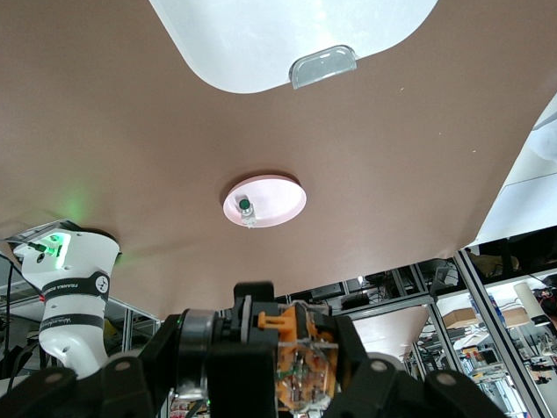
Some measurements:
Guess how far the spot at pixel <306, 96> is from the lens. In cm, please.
I'd say 54.1 cm.
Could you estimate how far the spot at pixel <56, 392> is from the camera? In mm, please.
Maybe 98 mm.
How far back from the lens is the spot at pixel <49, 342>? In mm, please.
Approximately 634 mm.
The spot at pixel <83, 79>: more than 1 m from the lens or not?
no
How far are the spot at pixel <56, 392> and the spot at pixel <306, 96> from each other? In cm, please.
That's roughly 51.1 cm.
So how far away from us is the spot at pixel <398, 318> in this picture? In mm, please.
Roughly 1965 mm.
